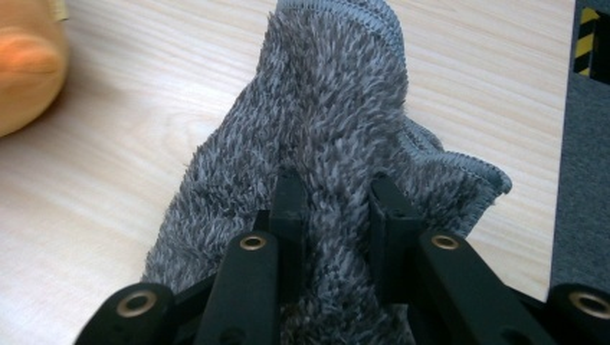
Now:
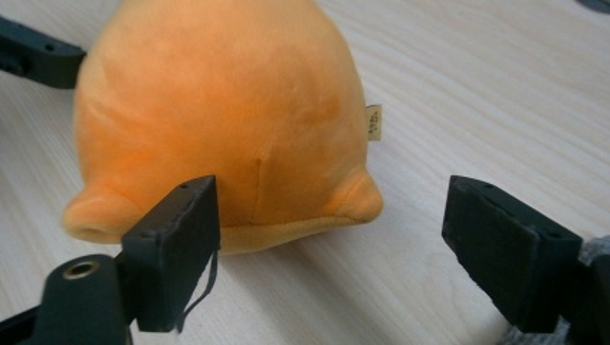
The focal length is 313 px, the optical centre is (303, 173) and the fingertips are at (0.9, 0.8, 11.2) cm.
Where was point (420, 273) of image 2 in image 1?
[161, 134]
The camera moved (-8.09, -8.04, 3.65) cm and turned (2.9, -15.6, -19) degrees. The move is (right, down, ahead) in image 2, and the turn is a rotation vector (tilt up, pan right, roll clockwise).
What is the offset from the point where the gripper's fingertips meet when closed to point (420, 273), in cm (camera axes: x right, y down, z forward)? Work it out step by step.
In image 1: (161, 134)
Lens distortion: small
Without the rotation = (161, 134) rotated by (-2.9, 15.6, 19) degrees = (270, 125)
Parallax in x = 270 - 420 = -150 px
Pixels from centre = 270 - 303 = -33 px
Depth = (focal length × move right - pixels from centre × move ahead) / parallax = (313 × (-8.09) - (-33) × 3.65) / (-150) = (-2532.17 - (-120.45)) / (-150) = -2411.72 / (-150) = 16.1 cm
Right of the camera = (x - centre x) × depth / focal length = (420 - 303) × 16.1 / 313 = 6.0 cm
Down from the camera = (y - centre y) × depth / focal length = (273 - 173) × 16.1 / 313 = 5.1 cm
From the fingertips = (right, down, depth) - fingertips = (6.0, 5.1, 16.1) - (0.9, 0.8, 11.2) = (5.1, 4.3, 4.9) cm
Between the fingers? no
